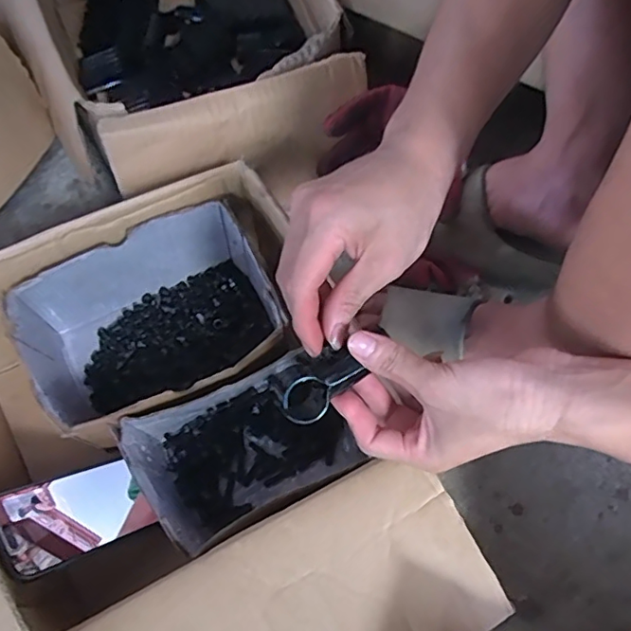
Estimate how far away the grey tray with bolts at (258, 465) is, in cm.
47.5
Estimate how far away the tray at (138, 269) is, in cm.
49.8
